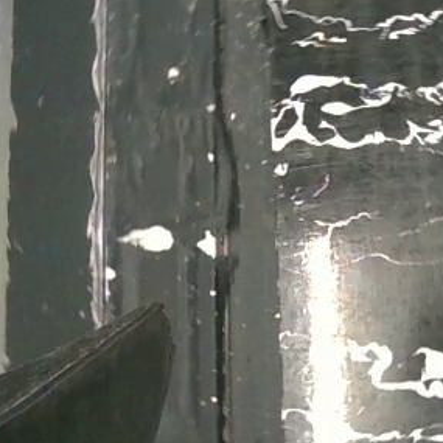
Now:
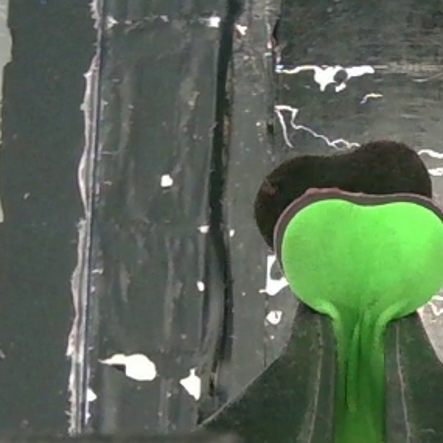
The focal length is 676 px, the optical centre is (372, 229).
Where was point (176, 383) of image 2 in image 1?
[193, 246]
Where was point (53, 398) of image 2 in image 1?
[74, 279]
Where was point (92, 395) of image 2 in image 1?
[111, 273]
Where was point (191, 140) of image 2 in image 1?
[194, 37]
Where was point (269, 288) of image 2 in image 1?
[275, 146]
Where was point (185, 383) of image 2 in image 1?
[202, 245]
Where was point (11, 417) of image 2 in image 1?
[31, 305]
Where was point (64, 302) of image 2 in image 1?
[82, 188]
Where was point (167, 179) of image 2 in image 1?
[173, 71]
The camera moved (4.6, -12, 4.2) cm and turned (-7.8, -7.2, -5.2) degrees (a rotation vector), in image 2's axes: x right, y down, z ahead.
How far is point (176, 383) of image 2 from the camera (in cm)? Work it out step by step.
Match in image 1: (193, 246)
Lens distortion: small
With the camera's turn undone = (193, 246) rotated by (7.8, 7.2, 5.2) degrees = (284, 142)
Parallax in y = 142 − 383 = -241 px
Pixels from centre = 142 − 229 = -87 px
Depth = (focal length × move down − pixels from centre × move ahead) ÷ parallax = (676 × (-12) − (-87) × 4.2) ÷ (-241) = (-8112 − (-365.4)) ÷ (-241) = -7746.6 ÷ (-241) = 32.1 cm
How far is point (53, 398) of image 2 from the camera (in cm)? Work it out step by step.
Match in image 1: (74, 279)
Lens distortion: small
With the camera's turn undone = (74, 279) rotated by (7.8, 7.2, 5.2) degrees = (171, 164)
Parallax in y = 164 − 398 = -234 px
Pixels from centre = 164 − 229 = -65 px
Depth = (focal length × move down − pixels from centre × move ahead) ÷ parallax = (676 × (-12) − (-65) × 4.2) ÷ (-234) = (-8112 − (-273)) ÷ (-234) = -7839 ÷ (-234) = 33.5 cm
